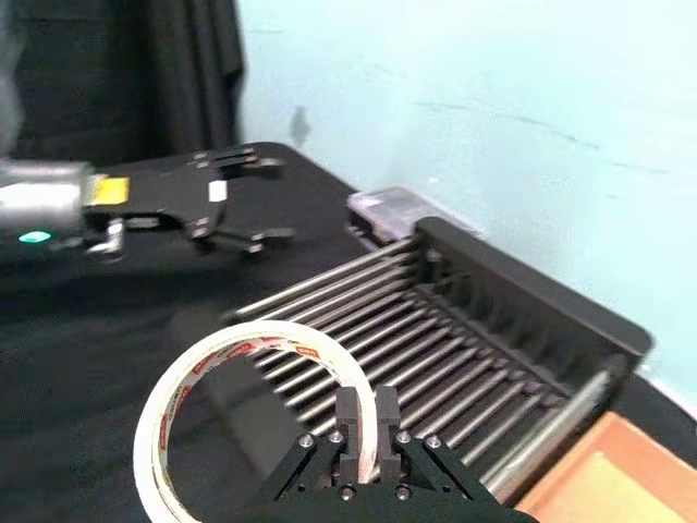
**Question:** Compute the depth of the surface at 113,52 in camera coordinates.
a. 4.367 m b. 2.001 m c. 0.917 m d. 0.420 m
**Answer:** c

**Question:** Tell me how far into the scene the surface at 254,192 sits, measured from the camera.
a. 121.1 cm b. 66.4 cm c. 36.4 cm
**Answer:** b

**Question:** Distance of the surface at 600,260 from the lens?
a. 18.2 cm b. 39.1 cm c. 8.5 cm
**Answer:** b

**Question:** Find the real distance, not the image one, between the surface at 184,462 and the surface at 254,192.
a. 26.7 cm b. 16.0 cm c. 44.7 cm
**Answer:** c

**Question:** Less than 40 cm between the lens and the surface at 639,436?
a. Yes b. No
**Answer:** a

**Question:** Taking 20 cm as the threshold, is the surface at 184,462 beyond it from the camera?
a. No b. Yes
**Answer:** b

